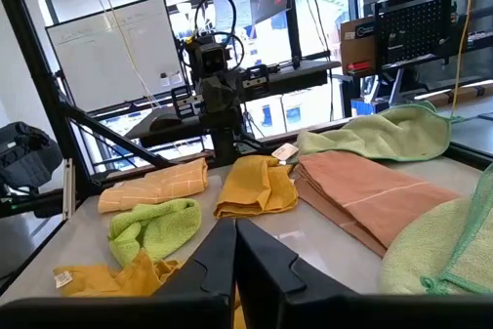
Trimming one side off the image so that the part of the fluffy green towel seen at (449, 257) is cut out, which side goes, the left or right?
right
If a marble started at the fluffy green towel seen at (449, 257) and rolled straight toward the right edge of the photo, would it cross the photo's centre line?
no
